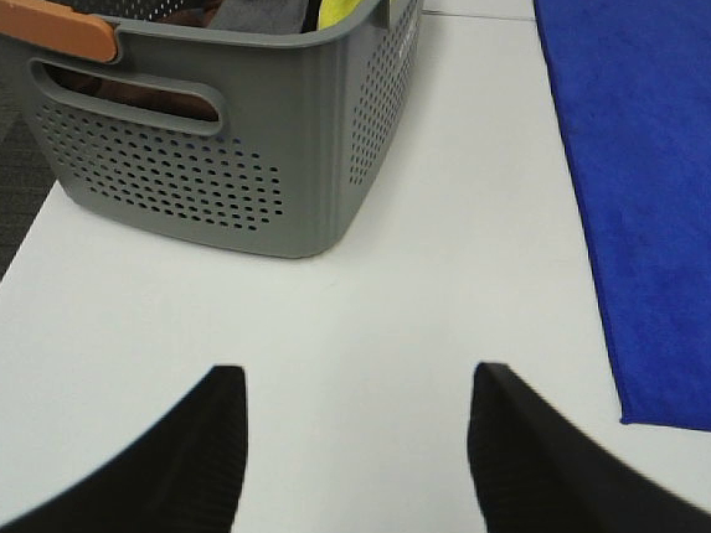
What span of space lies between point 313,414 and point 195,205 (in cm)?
16.3

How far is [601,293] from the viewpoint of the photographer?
17.54 inches

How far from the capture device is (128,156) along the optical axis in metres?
0.400

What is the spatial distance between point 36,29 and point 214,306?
7.96 inches

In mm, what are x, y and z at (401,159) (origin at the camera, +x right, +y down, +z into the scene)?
(40, -94, 531)

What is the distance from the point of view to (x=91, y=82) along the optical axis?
381 millimetres

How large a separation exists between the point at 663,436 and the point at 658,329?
0.079 metres

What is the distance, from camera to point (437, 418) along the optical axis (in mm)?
385

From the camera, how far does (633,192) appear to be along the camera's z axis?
501 mm

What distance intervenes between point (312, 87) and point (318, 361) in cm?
18.0

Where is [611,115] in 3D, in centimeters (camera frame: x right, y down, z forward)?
(23.2, -13.7, 55.6)

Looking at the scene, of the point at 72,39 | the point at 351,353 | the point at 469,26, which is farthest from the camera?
the point at 469,26

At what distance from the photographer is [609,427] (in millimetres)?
385

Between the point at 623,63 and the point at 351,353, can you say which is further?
the point at 623,63

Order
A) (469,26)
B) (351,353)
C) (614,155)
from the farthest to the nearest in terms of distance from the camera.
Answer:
(469,26) → (614,155) → (351,353)

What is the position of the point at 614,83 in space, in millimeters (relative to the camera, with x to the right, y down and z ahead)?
(247, -174, 581)

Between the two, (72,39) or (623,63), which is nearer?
(72,39)

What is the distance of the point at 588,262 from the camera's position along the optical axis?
0.466m

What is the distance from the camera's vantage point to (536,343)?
0.420m

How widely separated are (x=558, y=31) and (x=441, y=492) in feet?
1.614

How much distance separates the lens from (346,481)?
361mm

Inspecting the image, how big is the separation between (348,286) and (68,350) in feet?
0.632

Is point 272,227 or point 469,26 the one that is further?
point 469,26
